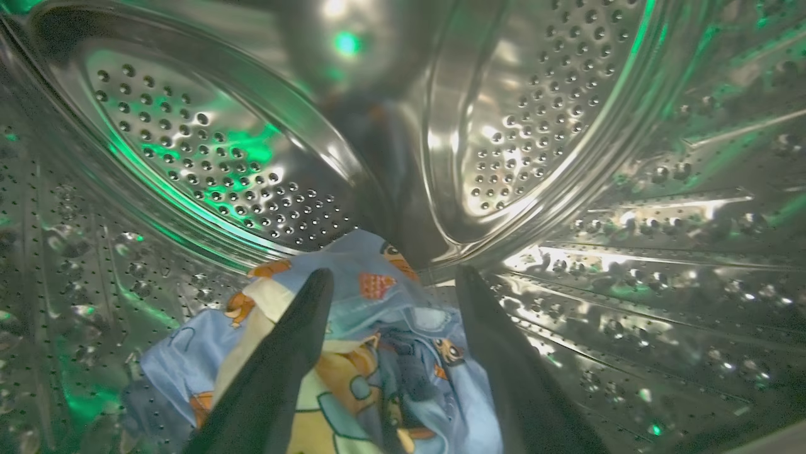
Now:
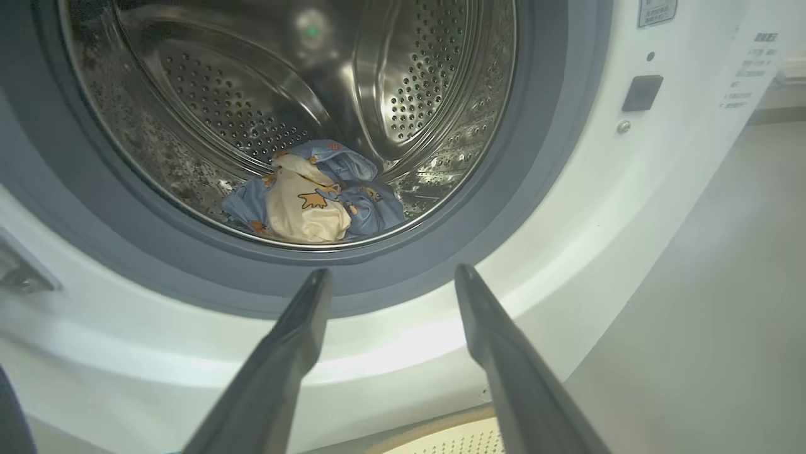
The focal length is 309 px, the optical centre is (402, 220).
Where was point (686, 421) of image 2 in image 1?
out of view
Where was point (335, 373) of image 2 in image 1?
out of view
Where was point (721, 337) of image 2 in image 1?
out of view
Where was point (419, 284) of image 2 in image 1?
out of view
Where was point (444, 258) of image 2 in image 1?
out of view
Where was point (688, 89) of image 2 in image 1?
out of view
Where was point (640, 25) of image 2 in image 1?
out of view
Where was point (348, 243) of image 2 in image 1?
out of view
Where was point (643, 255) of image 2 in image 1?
out of view
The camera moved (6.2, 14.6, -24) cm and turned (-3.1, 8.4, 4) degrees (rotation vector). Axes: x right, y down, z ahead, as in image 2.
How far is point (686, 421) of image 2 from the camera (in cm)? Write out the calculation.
Same point in image 1: out of view, so can't triangulate
Depth ≈ 41.5 cm
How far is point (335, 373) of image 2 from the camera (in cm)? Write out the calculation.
Same point in image 1: out of view, so can't triangulate
Depth ≈ 29.2 cm
